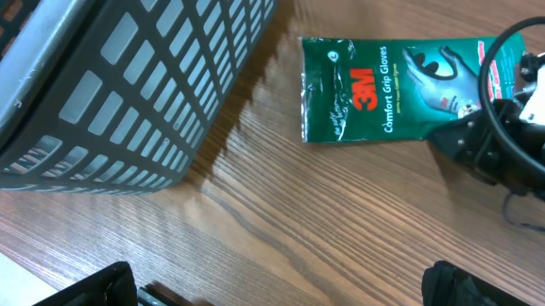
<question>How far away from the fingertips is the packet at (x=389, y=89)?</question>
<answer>The packet at (x=389, y=89) is 33.7 centimetres away.</answer>
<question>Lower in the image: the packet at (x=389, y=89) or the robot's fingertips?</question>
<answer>The robot's fingertips are lower in the image.</answer>
